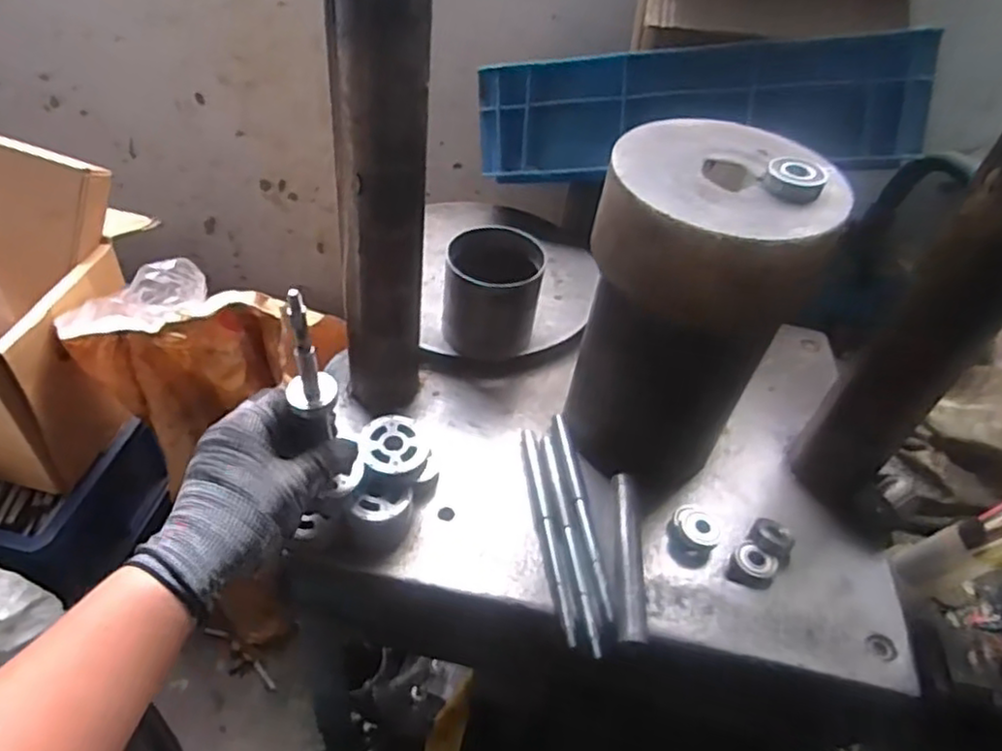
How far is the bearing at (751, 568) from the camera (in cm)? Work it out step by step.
Edges: (730, 557), (777, 575)
Real size ≈ 3.8 cm
Size in pixels = sqrt((777 - 730)^2 + (575 - 557)^2) = 50 px
Focal length ≈ 680 px
Distance from the camera = focal length * real size / size in pixels = 680 * 3.8 / 50 = 51.7 cm
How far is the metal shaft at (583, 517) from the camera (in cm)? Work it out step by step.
Edges: (557, 415), (613, 621)
Real size ≈ 17.1 cm
Size in pixels = sqrt((613 - 557)^2 + (621 - 415)^2) = 213 px
Distance from the camera = focal length * real size / size in pixels = 680 * 17.1 / 213 = 54.6 cm
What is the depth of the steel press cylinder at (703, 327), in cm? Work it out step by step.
Edges: (751, 127), (611, 475)
Real size ≈ 29.0 cm
Size in pixels = sqrt((751 - 611)^2 + (475 - 127)^2) = 375 px
Distance from the camera = focal length * real size / size in pixels = 680 * 29.0 / 375 = 52.6 cm
